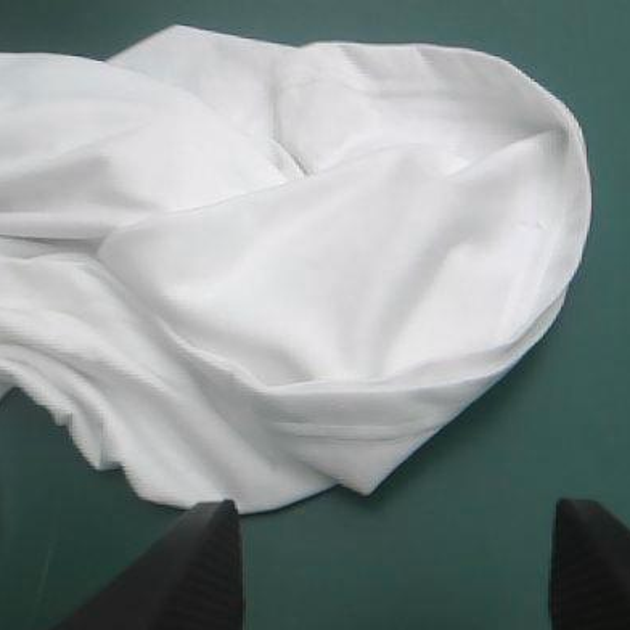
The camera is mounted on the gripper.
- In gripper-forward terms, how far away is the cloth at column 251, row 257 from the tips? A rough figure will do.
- 20 cm.
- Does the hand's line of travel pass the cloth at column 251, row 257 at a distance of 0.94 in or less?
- No.
